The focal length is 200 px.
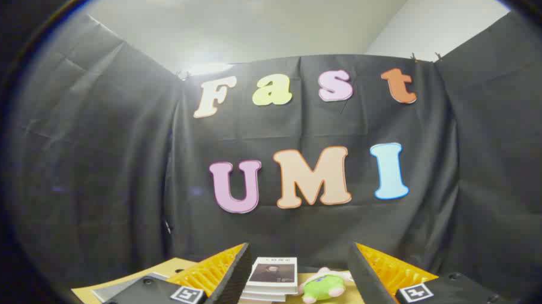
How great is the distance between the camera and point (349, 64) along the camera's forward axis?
44.24 inches

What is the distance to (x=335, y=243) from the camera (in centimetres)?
81.4

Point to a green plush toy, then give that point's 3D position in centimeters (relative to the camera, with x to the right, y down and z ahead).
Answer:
(324, 288), at (13.6, 45.2, 42.3)

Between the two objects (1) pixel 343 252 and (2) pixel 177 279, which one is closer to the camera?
(2) pixel 177 279

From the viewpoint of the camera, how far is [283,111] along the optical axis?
43.68 inches

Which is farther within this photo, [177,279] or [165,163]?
[165,163]

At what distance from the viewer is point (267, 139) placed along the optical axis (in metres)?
1.078

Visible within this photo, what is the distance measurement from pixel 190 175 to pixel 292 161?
619 millimetres

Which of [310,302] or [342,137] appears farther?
[342,137]

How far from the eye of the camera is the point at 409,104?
944 mm

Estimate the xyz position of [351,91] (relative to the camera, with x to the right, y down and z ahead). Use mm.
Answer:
(458, -429, 1055)

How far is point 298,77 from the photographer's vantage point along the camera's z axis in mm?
1160

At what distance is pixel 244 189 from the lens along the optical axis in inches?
40.71

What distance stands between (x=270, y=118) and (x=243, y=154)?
274 millimetres

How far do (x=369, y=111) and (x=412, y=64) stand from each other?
672mm

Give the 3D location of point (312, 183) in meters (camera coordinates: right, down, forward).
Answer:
(0.203, 0.176, 0.937)

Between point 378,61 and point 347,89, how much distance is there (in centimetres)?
41.1

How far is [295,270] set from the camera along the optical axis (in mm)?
535
